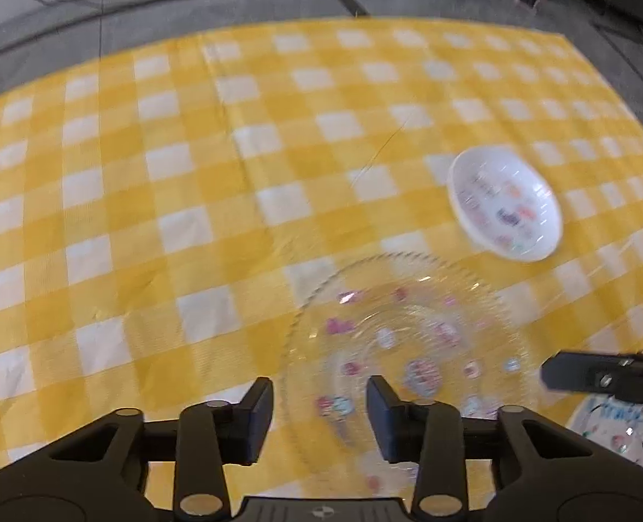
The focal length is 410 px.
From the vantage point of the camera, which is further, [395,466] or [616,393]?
[395,466]

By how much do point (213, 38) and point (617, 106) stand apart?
1.661ft

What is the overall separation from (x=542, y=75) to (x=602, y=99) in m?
0.112

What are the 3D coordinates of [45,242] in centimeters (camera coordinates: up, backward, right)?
(1.5, -21.6, -17.4)

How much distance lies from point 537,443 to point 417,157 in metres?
0.244

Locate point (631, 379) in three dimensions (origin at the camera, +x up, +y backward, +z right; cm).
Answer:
(-5.1, -14.1, 14.3)

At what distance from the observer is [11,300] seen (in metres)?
0.196

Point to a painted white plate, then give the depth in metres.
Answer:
(616, 433), 0.211 metres

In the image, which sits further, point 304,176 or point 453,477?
point 304,176

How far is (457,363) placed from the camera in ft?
0.728

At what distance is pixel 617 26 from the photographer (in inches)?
71.01

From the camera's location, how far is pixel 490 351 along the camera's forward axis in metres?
0.229

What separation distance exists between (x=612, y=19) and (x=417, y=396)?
3045 millimetres

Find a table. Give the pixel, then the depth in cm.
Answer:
(112, 231), 22.6 cm

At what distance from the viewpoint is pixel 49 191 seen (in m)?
0.231

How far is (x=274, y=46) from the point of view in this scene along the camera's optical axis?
32.7cm

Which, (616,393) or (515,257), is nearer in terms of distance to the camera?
(616,393)

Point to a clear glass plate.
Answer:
(407, 340)

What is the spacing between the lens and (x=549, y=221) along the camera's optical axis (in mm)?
277

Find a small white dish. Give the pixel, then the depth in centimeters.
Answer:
(507,203), 28.3 centimeters

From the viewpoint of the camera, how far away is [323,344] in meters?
0.217
